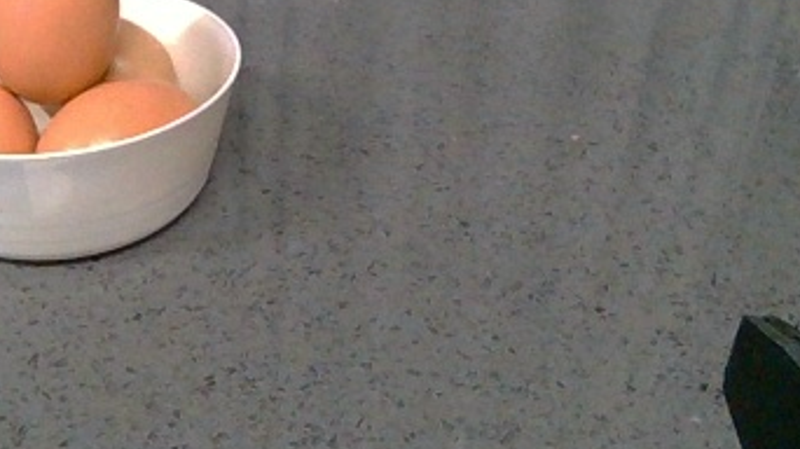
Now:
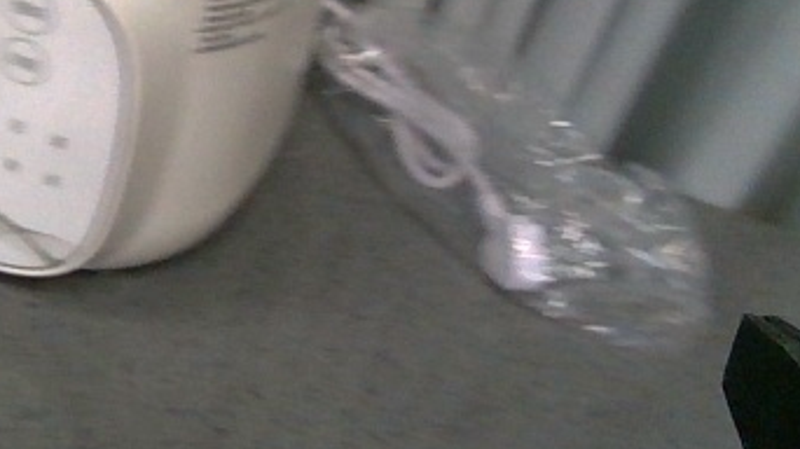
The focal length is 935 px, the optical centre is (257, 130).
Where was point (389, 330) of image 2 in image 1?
out of view
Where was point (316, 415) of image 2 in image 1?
out of view
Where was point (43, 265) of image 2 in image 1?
out of view
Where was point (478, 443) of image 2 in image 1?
out of view
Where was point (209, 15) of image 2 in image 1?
out of view
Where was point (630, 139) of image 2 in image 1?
out of view
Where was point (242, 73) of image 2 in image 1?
out of view
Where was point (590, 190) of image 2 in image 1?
out of view
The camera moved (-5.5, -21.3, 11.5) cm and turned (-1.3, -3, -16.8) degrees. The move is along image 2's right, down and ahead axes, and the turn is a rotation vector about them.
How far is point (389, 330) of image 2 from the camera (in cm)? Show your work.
Match in image 1: out of view, so can't triangulate
Depth ≈ 41.0 cm
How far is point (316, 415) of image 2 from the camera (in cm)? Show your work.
Match in image 1: out of view, so can't triangulate
Depth ≈ 36.1 cm
